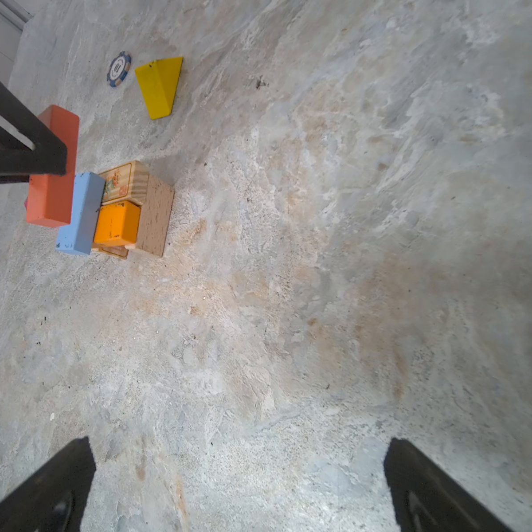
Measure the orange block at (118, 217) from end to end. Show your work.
Real size ≈ 3.3 cm
Opposite edges: (114, 246), (121, 201)
Size in pixels = √((121 - 114)² + (246 - 201)²) = 46 px
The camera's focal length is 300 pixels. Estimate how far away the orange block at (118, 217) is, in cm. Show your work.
Distance = focal length × real size / size in pixels = 300 × 3.3 / 46 = 21.5 cm
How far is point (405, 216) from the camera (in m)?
0.163
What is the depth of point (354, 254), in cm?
17.4
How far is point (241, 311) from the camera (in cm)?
20.8
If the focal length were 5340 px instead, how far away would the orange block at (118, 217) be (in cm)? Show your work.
Distance = focal length × real size / size in pixels = 5340 × 3.3 / 46 = 383.1 cm
